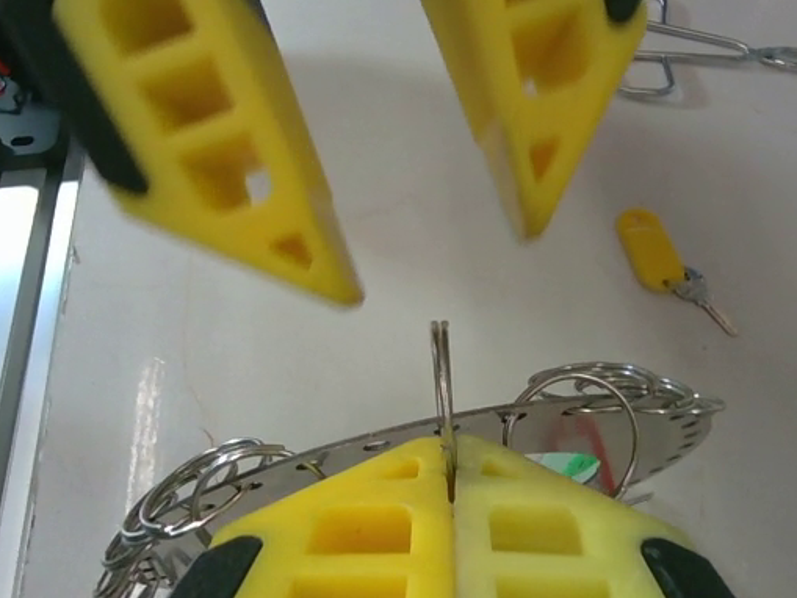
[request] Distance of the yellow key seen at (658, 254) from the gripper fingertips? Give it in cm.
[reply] It's 22.6 centimetres.
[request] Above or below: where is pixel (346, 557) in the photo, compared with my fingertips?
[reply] Pixel (346, 557) appears below the fingertips in the photo.
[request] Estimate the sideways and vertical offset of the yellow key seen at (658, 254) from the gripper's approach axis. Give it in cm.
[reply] Go 10.0 centimetres to the right and 6.2 centimetres down.
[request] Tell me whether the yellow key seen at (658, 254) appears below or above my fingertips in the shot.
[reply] The yellow key seen at (658, 254) appears above the fingertips in the shot.
